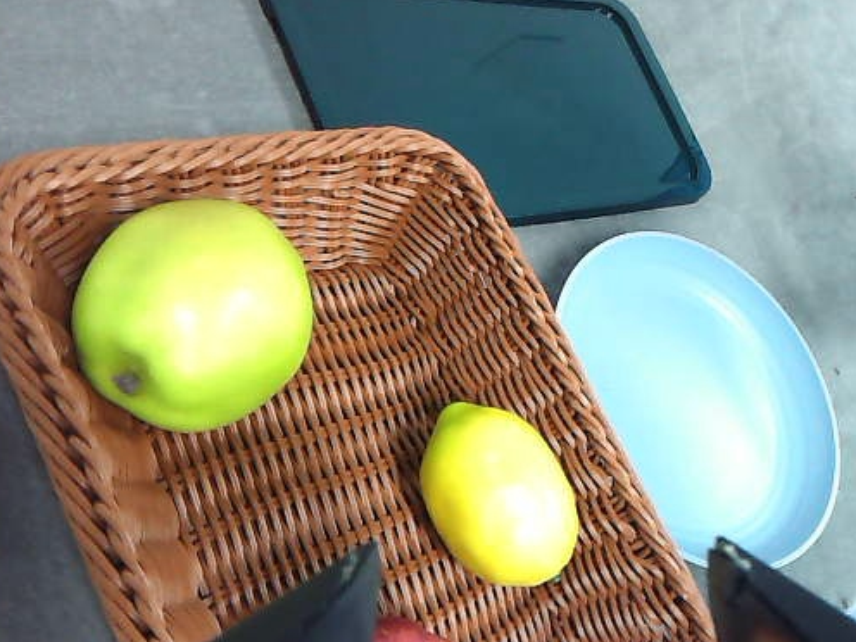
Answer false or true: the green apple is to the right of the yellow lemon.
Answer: false
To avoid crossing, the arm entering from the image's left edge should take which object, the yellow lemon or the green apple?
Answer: the green apple
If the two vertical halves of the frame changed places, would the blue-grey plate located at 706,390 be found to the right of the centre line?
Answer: no
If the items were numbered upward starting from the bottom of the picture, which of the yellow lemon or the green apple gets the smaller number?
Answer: the yellow lemon
